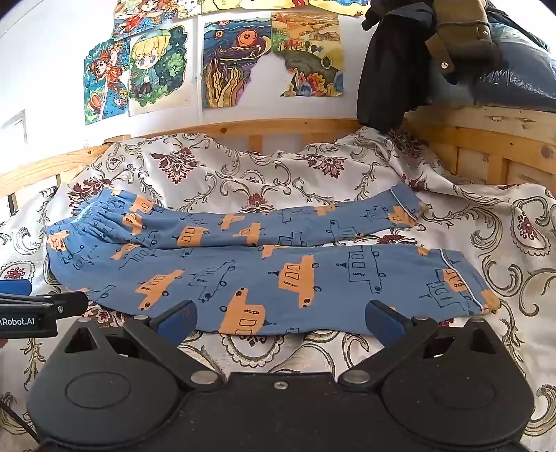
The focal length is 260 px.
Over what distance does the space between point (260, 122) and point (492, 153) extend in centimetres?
73.4

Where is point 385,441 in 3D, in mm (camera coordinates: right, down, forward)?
(19, 37, 34)

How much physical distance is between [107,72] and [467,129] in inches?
56.13

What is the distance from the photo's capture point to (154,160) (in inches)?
23.20

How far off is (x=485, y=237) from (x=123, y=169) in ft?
2.42

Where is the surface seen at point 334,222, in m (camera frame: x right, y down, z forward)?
(0.087, -0.027, 0.424)

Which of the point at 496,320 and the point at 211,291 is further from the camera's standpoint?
the point at 211,291

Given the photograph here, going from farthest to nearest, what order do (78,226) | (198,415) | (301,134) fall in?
(301,134), (78,226), (198,415)

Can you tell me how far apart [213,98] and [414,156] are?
0.76 m

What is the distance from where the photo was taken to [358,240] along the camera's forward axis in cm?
37.2

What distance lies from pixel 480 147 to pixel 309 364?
1.907ft

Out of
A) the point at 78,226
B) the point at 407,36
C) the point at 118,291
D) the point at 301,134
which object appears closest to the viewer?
the point at 118,291

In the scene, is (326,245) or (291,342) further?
(326,245)

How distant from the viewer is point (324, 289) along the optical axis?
27.2cm

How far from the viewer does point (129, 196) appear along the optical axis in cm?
47.1

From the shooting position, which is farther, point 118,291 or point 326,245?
point 326,245

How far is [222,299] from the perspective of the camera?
269 mm

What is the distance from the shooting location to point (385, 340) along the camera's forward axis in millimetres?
98

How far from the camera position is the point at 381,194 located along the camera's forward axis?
0.48 meters

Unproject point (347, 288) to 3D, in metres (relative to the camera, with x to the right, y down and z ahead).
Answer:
(0.069, 0.053, 0.269)

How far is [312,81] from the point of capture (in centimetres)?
86.0

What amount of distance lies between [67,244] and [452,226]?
607 millimetres

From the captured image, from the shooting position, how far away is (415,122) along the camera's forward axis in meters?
0.68
